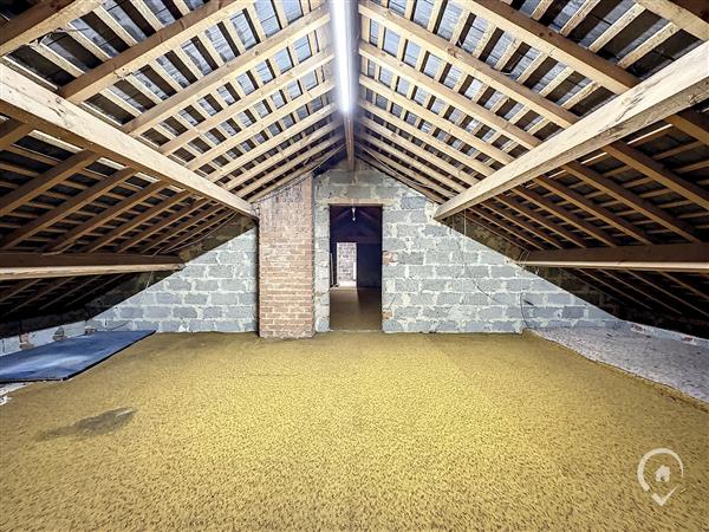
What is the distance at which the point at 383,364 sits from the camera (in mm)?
3549

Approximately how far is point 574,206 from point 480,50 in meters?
1.90

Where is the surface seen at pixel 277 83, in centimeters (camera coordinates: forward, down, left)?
(242, -138, 59)

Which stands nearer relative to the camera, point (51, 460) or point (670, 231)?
point (51, 460)

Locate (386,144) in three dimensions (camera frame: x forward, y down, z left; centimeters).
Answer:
(390, -148, -40)

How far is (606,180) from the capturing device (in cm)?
239

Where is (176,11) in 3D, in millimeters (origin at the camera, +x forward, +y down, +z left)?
(1628, -1299, 907)

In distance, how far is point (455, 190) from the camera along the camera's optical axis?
3996 millimetres

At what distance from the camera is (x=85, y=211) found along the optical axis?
2.75 meters

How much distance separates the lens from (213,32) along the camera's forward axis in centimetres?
187

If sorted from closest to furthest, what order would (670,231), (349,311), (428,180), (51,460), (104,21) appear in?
(104,21)
(51,460)
(670,231)
(428,180)
(349,311)

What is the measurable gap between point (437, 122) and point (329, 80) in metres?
1.01

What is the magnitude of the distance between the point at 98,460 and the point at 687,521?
10.0 ft

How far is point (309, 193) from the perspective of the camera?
4.61 meters

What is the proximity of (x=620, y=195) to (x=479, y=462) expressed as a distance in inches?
84.9

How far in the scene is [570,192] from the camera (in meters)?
2.75

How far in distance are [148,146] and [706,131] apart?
3.30m

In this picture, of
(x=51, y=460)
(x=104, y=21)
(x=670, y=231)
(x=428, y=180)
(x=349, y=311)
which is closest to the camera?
(x=104, y=21)

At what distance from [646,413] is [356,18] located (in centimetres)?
358

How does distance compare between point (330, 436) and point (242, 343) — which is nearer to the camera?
point (330, 436)

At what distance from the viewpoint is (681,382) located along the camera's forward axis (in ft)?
9.36

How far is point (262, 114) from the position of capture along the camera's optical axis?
2.81m
